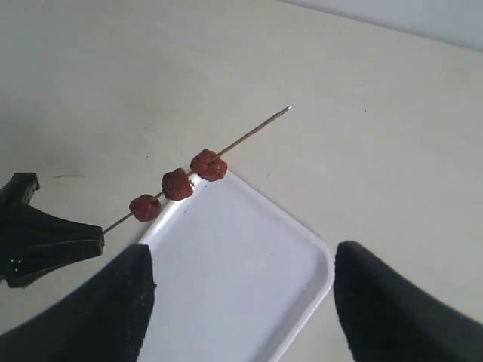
Estimate the distance from the camera to the skewer. Answer: 42.4 cm or so.
After a 50 cm push forward along its pointing axis, is the end effector still shy of the white tray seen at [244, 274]? Answer yes or no. Answer: no
What lateral correction lines the TCP up with the skewer? Answer: About 5.2 cm right.
